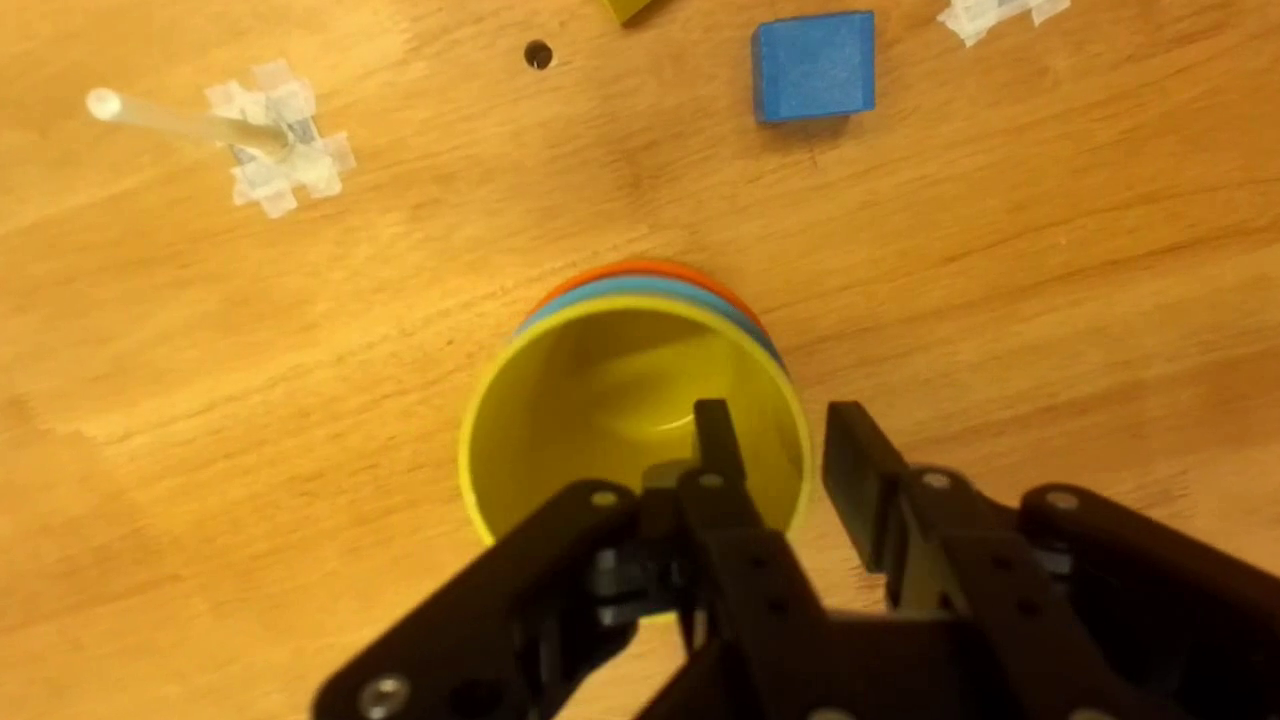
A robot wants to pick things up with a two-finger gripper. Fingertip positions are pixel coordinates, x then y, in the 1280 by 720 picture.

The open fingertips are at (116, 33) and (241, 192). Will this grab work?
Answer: Yes

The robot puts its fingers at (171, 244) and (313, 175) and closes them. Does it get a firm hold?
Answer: No

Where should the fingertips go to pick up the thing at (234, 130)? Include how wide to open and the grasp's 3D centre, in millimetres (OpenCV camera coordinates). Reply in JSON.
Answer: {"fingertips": [[128, 79], [202, 172]], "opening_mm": 29, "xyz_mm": [-128, -64, 197]}

